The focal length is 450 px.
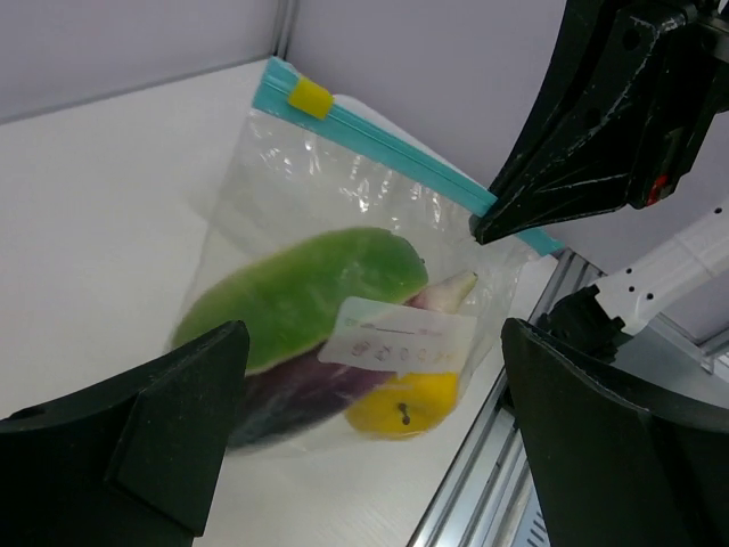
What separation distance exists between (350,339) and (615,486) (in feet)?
0.405

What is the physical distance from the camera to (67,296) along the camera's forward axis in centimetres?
45.9

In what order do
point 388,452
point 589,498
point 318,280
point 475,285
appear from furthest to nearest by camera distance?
point 388,452 > point 475,285 > point 318,280 > point 589,498

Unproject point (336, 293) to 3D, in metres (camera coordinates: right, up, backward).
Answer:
(-0.014, -0.008, -0.183)

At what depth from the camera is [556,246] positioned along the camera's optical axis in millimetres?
265

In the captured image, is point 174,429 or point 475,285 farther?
point 475,285

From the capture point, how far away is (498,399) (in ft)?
1.874

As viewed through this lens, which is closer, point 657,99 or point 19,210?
point 657,99

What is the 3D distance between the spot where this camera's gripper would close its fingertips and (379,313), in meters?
0.046

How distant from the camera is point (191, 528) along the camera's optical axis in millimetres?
107

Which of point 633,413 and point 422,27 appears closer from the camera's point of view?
point 633,413

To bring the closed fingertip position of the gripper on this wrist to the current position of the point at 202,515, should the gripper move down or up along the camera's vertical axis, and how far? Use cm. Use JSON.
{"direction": "down", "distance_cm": 4.3}

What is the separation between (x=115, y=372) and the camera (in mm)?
431

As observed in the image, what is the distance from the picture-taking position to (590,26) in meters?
0.181

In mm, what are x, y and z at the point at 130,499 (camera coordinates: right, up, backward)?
(-44, -41, -80)

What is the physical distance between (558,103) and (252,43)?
0.833 meters

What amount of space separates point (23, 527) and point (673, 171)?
0.847 ft

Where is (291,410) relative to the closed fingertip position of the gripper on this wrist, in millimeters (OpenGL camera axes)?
(-35, -40, -43)

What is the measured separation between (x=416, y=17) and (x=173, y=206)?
0.524 metres

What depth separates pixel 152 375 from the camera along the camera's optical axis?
95 millimetres

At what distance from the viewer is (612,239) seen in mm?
788

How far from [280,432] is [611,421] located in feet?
0.488

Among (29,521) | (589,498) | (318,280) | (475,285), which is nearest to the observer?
(29,521)

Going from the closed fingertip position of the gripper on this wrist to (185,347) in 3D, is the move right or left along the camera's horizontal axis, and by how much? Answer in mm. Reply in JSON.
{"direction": "left", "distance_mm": 50}

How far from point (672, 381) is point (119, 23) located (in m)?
1.000

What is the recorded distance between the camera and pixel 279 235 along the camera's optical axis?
0.613 meters

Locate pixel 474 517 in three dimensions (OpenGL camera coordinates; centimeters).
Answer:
(10.9, -25.6, -46.4)
